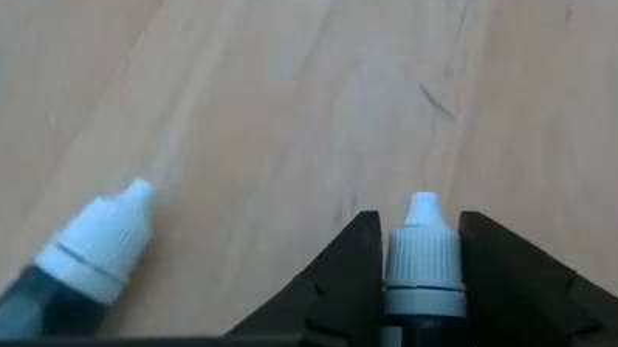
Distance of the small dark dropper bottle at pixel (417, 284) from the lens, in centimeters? Maybe 9.0 cm.
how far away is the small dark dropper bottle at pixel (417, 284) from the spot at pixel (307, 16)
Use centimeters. Close to 8.6 cm.
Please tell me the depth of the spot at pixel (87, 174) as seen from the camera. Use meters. About 0.127 m from the camera.
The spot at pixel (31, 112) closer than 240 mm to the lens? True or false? true
